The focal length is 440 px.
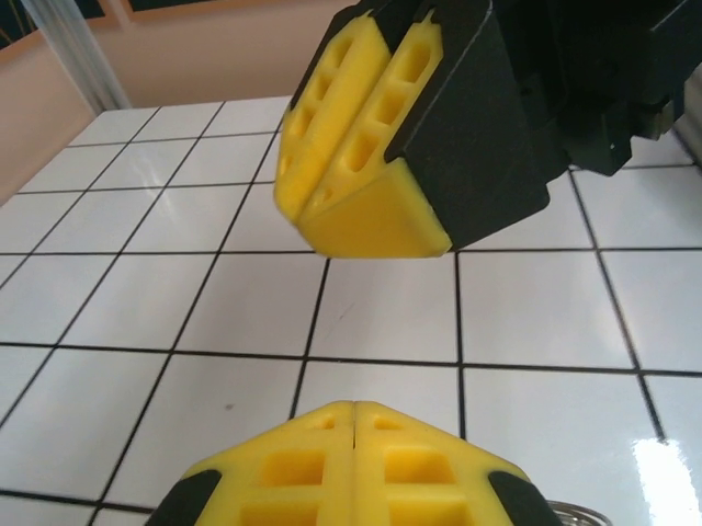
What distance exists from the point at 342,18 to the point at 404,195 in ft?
0.237

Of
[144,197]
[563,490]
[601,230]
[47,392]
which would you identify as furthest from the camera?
[144,197]

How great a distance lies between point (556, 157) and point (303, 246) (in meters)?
0.260

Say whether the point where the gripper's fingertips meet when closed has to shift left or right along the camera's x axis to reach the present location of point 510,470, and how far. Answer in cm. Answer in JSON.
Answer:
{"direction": "right", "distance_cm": 2.3}

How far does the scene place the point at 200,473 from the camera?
2.53 inches

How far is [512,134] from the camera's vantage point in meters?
0.107

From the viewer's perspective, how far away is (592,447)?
0.736ft

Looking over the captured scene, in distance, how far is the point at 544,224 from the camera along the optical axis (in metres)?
0.341

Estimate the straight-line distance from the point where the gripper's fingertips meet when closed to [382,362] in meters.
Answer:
0.188

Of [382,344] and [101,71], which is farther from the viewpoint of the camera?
[101,71]

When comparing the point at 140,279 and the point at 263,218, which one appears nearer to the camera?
the point at 140,279

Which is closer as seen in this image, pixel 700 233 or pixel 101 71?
pixel 700 233

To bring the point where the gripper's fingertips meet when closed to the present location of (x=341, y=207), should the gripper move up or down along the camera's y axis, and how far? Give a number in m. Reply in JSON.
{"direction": "up", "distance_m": 0.049}

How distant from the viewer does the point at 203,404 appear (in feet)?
0.906

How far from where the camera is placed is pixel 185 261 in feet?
1.233

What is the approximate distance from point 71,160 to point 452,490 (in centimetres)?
62.6

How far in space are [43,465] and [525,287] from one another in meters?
0.331

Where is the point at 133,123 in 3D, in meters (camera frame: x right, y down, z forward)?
(-0.296, -0.195, 0.591)

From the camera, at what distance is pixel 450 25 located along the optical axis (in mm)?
98

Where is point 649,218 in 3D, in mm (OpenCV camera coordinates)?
(230, -36, 329)

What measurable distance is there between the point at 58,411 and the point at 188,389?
0.296ft

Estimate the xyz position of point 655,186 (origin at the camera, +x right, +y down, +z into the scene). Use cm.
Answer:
(25.1, -6.4, 35.1)

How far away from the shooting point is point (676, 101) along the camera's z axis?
0.110 m

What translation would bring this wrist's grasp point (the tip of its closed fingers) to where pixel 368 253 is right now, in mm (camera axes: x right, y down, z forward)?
(4, -37, 29)

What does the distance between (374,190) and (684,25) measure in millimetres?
75

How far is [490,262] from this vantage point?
0.323 meters

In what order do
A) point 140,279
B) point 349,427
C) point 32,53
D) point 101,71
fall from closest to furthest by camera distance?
point 349,427, point 140,279, point 32,53, point 101,71
